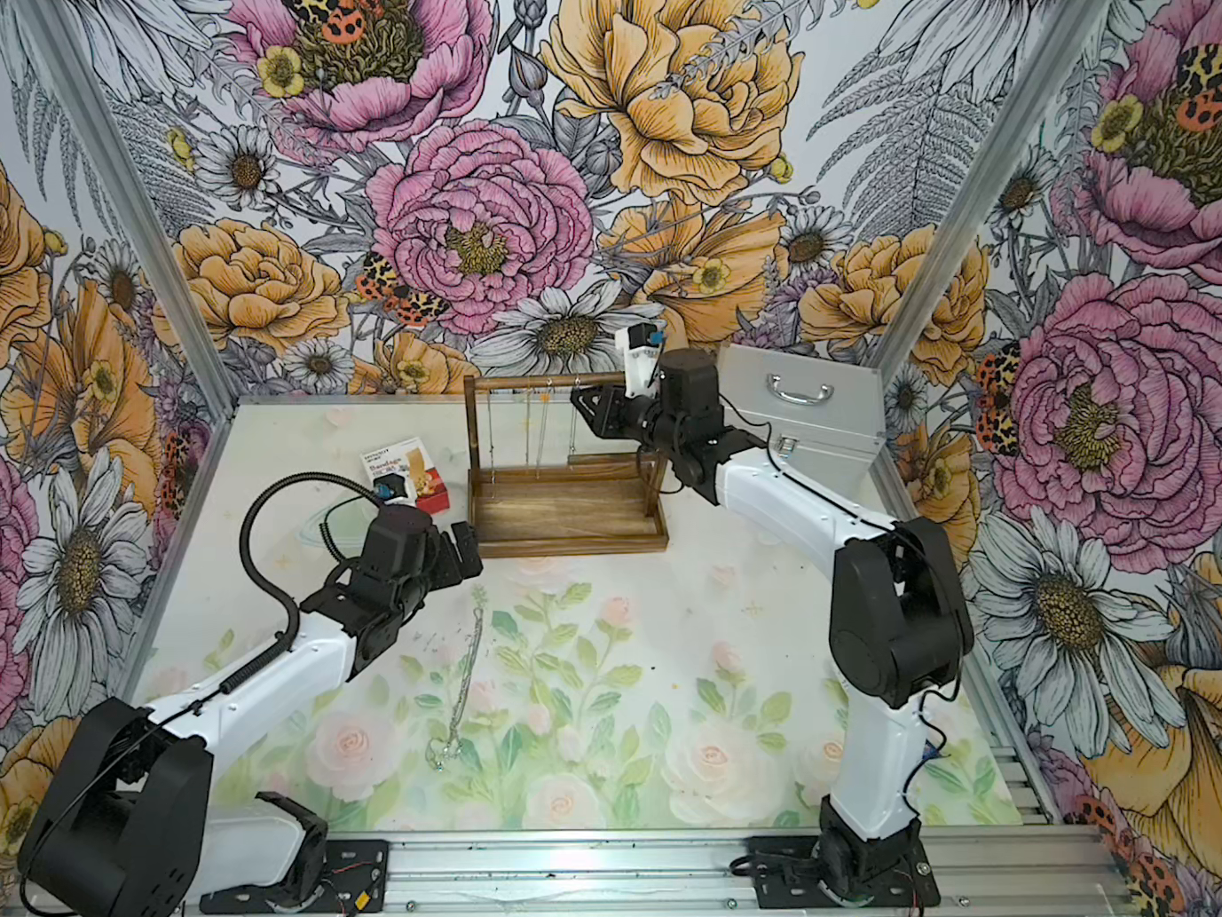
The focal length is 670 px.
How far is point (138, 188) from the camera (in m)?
0.955
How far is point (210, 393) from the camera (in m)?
1.228
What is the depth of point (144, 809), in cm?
42.0
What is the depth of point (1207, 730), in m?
0.663
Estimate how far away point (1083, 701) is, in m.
0.806
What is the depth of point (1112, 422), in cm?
76.6
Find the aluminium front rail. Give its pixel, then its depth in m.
(570, 902), 0.752 m
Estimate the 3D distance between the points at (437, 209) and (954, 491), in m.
0.900
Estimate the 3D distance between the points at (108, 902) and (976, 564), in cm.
110.1
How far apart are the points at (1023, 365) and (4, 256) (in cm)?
125.0
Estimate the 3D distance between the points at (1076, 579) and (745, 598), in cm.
38.9
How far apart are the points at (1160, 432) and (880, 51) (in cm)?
54.5
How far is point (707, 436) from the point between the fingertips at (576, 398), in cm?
24.0
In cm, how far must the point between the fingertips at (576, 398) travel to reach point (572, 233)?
27.8
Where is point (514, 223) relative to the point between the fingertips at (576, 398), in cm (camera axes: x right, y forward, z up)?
-8.6, 8.0, 26.9
